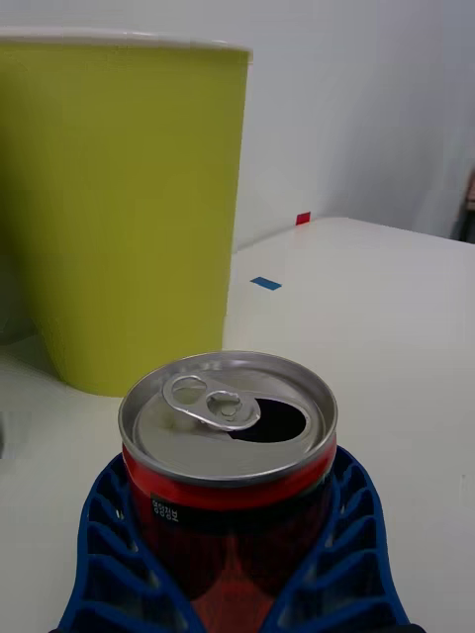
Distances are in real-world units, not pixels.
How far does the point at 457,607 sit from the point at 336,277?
14.42 inches

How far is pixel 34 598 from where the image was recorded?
18.0 cm

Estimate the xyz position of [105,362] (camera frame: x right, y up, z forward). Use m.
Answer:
(-0.096, -0.032, 0.284)

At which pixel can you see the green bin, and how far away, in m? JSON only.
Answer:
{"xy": [119, 208], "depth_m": 0.221}

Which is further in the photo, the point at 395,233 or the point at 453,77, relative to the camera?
the point at 453,77

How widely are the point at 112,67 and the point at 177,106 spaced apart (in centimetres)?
3.7

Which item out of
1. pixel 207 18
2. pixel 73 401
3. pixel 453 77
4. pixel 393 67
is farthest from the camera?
pixel 453 77

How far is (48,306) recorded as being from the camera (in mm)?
267

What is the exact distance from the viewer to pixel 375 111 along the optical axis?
717mm

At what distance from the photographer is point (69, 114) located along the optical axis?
0.616 feet

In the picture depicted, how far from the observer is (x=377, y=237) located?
0.624m

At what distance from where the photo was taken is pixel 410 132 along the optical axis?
84.6 centimetres

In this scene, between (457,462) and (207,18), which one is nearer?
(457,462)

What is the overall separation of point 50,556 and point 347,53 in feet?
2.363

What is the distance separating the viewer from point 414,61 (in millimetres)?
745

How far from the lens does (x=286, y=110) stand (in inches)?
21.65

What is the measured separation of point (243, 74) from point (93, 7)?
0.195m

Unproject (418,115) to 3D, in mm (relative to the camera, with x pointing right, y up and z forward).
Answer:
(397, 445, 842)

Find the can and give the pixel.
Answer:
(230, 445)
